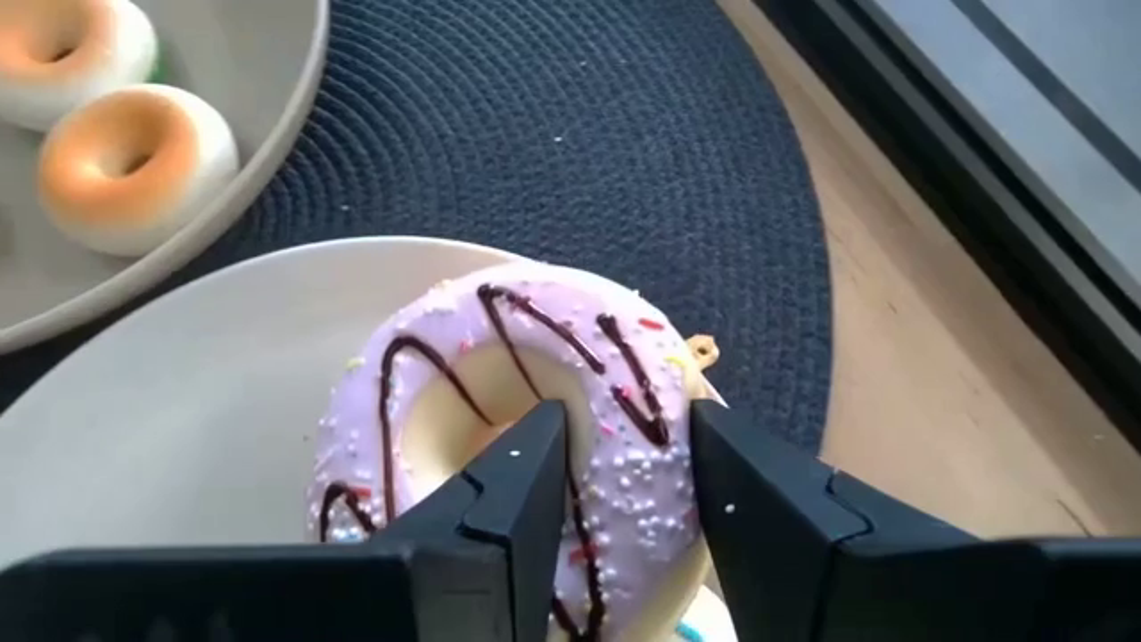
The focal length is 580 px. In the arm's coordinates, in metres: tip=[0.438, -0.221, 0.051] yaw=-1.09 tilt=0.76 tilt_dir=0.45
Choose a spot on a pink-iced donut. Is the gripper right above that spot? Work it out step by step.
Pink-iced donut: at (521, 332)
Where the gripper would land: (637, 420)
Error right in the image ≈ -0.022 m
Error up in the image ≈ 0.015 m
Image right, in the arm's axes = (cos(yaw), sin(yaw)) = (cos(-1.09), sin(-1.09)) = (0.462, -0.887)
Image up, in the arm's axes = (-sin(yaw), cos(yaw)) = (0.887, 0.462)
Move = error right × image right + error up × image up = -0.022 × (0.462, -0.887) + 0.015 × (0.887, 0.462) = (0.003, 0.026) m
New position = tip + move = (0.438, -0.221) + (0.003, 0.026) = (0.441, -0.195) m
Distance to move = √(0.003² + 0.026²) = 0.026 m
Lined up (within 0.02 m)? 0.026 ≥ 0.02, so no
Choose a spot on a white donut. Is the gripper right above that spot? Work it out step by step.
White donut: at (139, 152)
Where the gripper would land: (637, 420)
Error right in the image ≈ -0.129 m
Error up in the image ≈ 0.075 m
Image right, in the arm's axes = (cos(yaw), sin(yaw)) = (cos(-1.09), sin(-1.09)) = (0.462, -0.887)
Image up, in the arm's axes = (-sin(yaw), cos(yaw)) = (0.887, 0.462)
Move = error right × image right + error up × image up = -0.129 × (0.462, -0.887) + 0.075 × (0.887, 0.462) = (0.007, 0.149) m
New position = tip + move = (0.438, -0.221) + (0.007, 0.149) = (0.445, -0.072) m
Distance to move = √(0.007² + 0.149²) = 0.149 m
Lined up (within 0.02 m)? 0.149 ≥ 0.02, so no
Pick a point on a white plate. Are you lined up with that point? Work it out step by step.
White plate: at (155, 448)
Where the gripper would land: (637, 420)
Error right in the image ≈ -0.117 m
Error up in the image ≈ 0.001 m
Image right, in the arm's axes = (cos(yaw), sin(yaw)) = (cos(-1.09), sin(-1.09)) = (0.462, -0.887)
Image up, in the arm's axes = (-sin(yaw), cos(yaw)) = (0.887, 0.462)
Move = error right × image right + error up × image up = -0.117 × (0.462, -0.887) + 0.001 × (0.887, 0.462) = (-0.053, 0.104) m
New position = tip + move = (0.438, -0.221) + (-0.053, 0.104) = (0.385, -0.117) m
Distance to move = √((-0.053)² + 0.104²) = 0.117 m
Lined up (within 0.02 m)? 0.117 ≥ 0.02, so no
